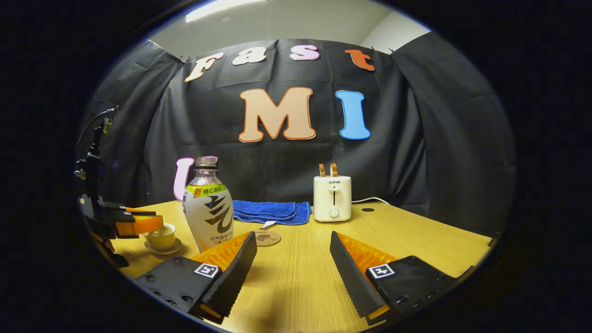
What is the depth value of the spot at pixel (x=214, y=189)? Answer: 5.6in
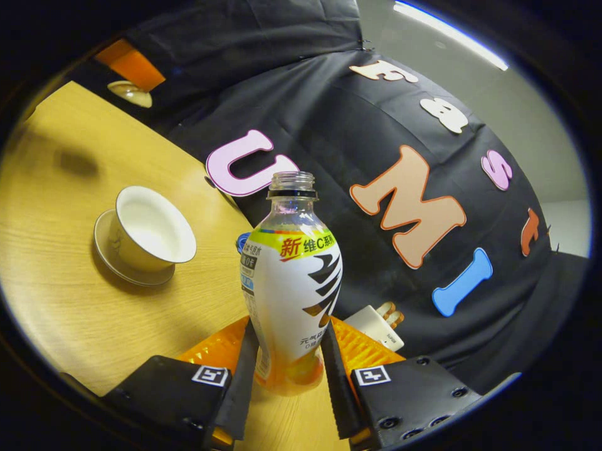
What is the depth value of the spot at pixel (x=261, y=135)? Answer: 26.7in
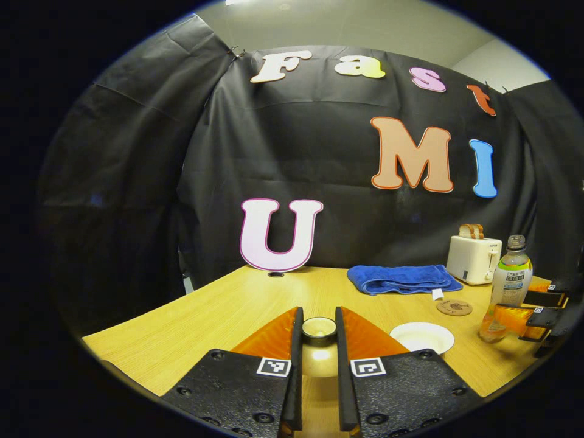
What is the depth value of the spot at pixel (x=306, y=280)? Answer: 20.8in
